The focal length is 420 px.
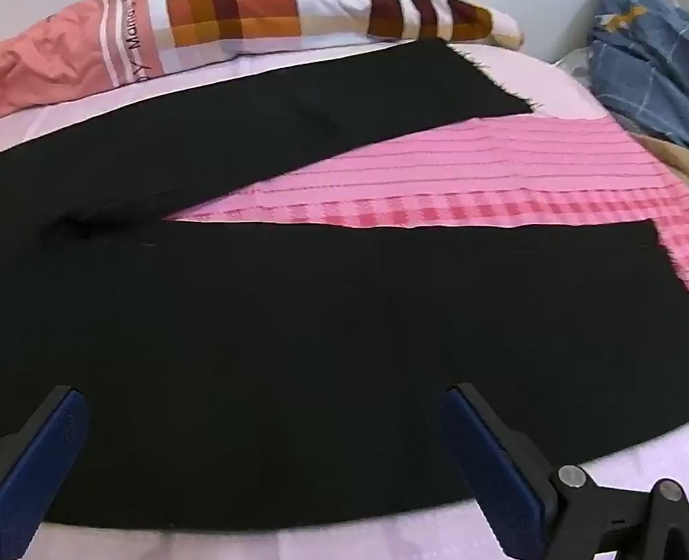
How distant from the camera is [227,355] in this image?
0.23 m

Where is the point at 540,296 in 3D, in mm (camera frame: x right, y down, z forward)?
(138, 12, 270)

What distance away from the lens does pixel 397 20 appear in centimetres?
51.0

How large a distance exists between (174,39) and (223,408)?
18.01 inches

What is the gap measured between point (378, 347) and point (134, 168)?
266 millimetres

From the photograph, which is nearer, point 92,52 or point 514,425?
point 514,425

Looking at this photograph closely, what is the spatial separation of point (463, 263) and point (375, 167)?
12.1 centimetres

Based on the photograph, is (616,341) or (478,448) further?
(616,341)

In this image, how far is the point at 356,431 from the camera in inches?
8.17

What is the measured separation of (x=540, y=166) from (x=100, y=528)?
1.465ft

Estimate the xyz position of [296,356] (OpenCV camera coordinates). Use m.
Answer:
(-0.026, 0.043, 0.231)

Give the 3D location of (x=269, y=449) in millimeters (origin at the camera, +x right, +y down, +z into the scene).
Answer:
(-36, 86, 198)

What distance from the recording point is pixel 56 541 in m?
0.15

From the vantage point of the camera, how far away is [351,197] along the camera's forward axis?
0.33 m

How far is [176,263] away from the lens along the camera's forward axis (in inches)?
10.20

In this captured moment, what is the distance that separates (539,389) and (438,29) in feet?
1.72

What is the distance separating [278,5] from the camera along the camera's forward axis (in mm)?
450

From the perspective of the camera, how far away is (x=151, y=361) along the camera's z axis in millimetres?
218

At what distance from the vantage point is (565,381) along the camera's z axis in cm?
23.0

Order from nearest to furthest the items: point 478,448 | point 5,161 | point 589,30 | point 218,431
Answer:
point 478,448, point 218,431, point 5,161, point 589,30

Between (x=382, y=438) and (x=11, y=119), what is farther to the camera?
(x=11, y=119)

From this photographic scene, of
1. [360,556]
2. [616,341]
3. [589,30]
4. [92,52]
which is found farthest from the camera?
[589,30]

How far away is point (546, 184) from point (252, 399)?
31.6cm
